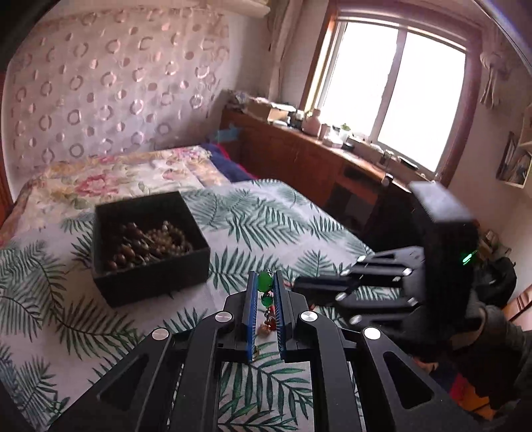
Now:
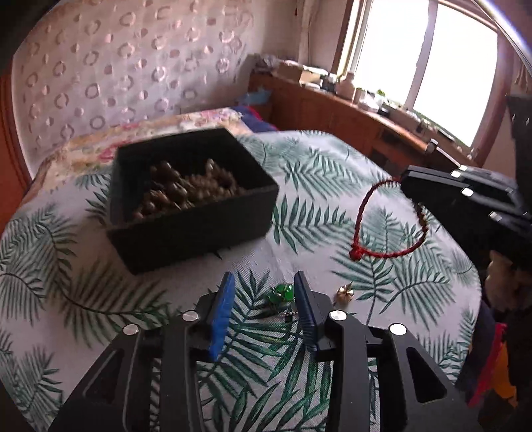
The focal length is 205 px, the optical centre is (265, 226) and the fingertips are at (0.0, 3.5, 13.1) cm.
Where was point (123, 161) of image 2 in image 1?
[101, 219]
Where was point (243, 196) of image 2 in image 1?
[183, 257]
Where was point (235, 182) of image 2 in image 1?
[184, 238]
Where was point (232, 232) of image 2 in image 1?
[181, 279]
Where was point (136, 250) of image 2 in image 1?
[113, 291]
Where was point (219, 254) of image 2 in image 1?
[172, 295]
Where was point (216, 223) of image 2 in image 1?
[167, 274]
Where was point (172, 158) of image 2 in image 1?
[137, 216]
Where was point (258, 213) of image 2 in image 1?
[197, 266]
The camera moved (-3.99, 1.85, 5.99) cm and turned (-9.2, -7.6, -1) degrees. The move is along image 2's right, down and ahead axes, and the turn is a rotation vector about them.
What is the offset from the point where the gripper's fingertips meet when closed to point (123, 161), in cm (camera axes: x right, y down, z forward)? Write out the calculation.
Same point in image 1: (101, 219)
Lens distortion: too large to triangulate
Depth by eye ~ 17.1 cm
Right of the camera ~ -15.1 cm
Down from the camera ~ -6.9 cm
Offset = (right, down, depth) - fingertips = (-15.1, -6.9, 17.1) - (0.0, 3.5, 13.1) = (-15.1, -10.4, 4.0) cm
Would closing now pinch that exact spot? no
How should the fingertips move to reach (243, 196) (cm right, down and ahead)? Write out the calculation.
Same point in image 1: (183, 257)
Lens distortion: too large to triangulate
Depth by eye ~ 13.9 cm
Right of the camera = (x - centre x) * depth / focal length = (243 - 265) * 13.9 / 205 = -1.5 cm
Down from the camera = (y - centre y) * depth / focal length = (196 - 226) * 13.9 / 205 = -2.0 cm
Offset = (right, down, depth) - fingertips = (-1.5, -2.0, 13.9) - (0.0, 3.5, 13.1) = (-1.5, -5.5, 0.8) cm
Would closing now pinch that exact spot? no
